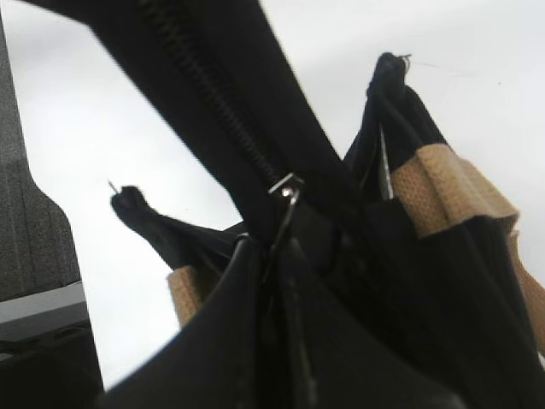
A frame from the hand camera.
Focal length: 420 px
1. Depth check: which is nearer the camera, the point at (x=234, y=275) or the point at (x=473, y=68)?
Should be the point at (x=234, y=275).
